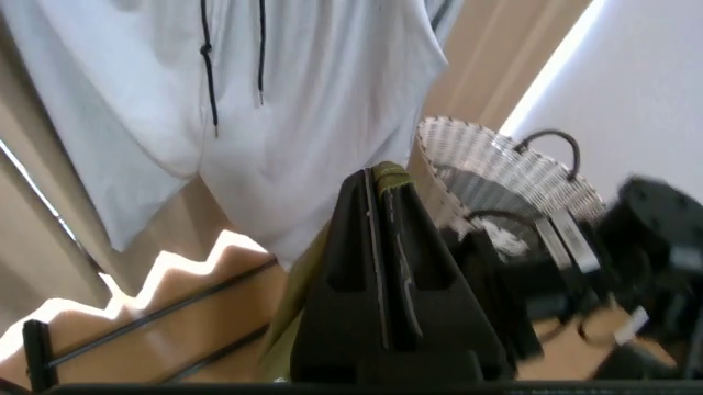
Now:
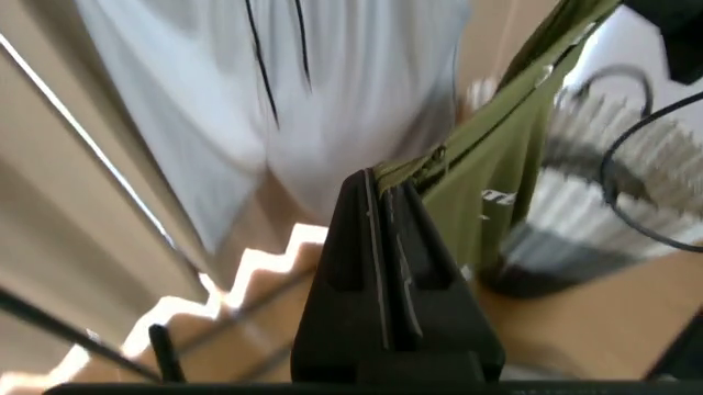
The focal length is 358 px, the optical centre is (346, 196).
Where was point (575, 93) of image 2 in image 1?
[516, 145]
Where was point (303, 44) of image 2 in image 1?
[260, 56]
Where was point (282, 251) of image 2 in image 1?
[203, 258]
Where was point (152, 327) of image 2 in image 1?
[28, 322]
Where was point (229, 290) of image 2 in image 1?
[135, 294]
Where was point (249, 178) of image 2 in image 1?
[178, 178]
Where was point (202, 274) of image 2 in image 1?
[104, 275]
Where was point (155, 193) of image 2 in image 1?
[56, 180]
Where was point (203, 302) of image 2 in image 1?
[102, 305]
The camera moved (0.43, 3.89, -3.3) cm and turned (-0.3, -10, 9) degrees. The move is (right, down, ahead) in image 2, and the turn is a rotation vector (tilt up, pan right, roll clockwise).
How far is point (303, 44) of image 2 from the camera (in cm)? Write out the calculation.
Same point in image 1: (260, 56)
Lens distortion: small
Without the rotation = (260, 56) rotated by (0.3, 10, -9) degrees = (304, 68)
Shift in y = 68 − 44 = 24 px
Pixels from centre = 68 − 196 = -128 px
Depth = (focal length × move down − pixels from centre × move ahead) / shift = (358 × 3.89 − (-128) × (-3.3)) / 24 = (1392.62 − 422.4) / 24 = 970.22 / 24 = 40.4 cm
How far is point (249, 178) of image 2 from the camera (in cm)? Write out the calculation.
Same point in image 1: (178, 178)
Lens distortion: small
Without the rotation = (178, 178) rotated by (0.3, 10, -9) degrees = (248, 197)
Shift in y = 197 − 178 = 19 px
Pixels from centre = 197 − 196 = 1 px
Depth = (focal length × move down − pixels from centre × move ahead) / shift = (358 × 3.89 − 1 × (-3.3)) / 19 = (1392.62 − (-3.3)) / 19 = 1395.92 / 19 = 73.5 cm
